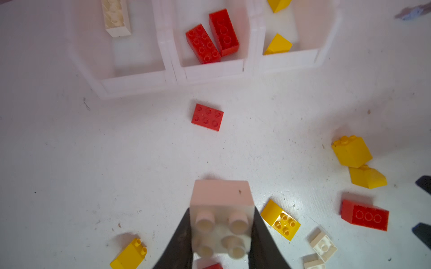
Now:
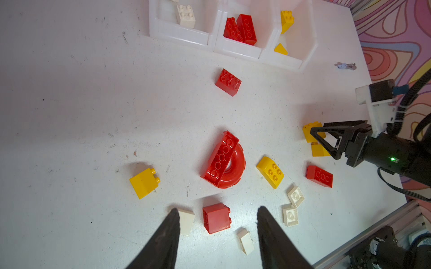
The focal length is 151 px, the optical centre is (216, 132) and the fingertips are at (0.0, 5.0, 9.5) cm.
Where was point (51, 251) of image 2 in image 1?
out of view
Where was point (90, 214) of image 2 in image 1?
out of view
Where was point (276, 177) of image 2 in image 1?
[287, 231]
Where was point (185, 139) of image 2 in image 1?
[167, 199]
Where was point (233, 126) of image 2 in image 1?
[223, 170]
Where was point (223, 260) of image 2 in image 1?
out of view
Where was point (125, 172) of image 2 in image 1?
[114, 245]
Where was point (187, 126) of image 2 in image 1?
[166, 184]
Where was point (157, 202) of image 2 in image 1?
out of view
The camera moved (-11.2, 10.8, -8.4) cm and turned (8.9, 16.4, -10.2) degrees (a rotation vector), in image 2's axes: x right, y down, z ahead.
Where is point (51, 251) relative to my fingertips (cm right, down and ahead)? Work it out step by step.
In image 1: out of view, so can't triangulate
Estimated depth ≈ 19.9 cm
Right of the camera ≈ -21.8 cm
Down from the camera ≈ 14.8 cm
From the fingertips = (right, down, depth) − fingertips = (-21.8, 14.8, 19.9) − (0.0, 5.0, 9.5) = (-21.8, 9.8, 10.4) cm
If I closed now, would that point be between the fingertips? no
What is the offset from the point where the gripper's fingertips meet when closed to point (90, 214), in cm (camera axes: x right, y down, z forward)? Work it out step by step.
In image 1: out of view, so can't triangulate
Estimated depth ≈ 21.9 cm
Right of the camera ≈ -18.3 cm
Down from the camera ≈ 11.2 cm
From the fingertips = (right, down, depth) − fingertips = (-18.3, 11.2, 21.9) − (0.0, 5.0, 9.5) = (-18.3, 6.2, 12.4) cm
If I closed now, would that point be between the fingertips? no
